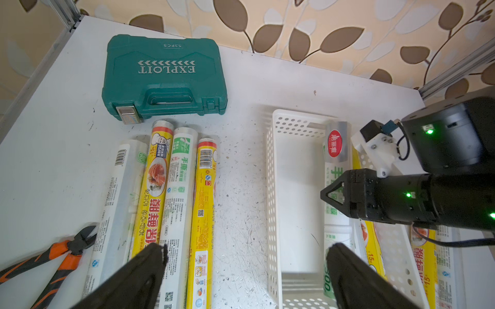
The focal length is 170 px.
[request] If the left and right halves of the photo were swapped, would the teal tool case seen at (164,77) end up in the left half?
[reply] no
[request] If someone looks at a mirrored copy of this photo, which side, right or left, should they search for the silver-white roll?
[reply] left
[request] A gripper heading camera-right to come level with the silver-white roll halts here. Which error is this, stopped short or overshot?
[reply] stopped short
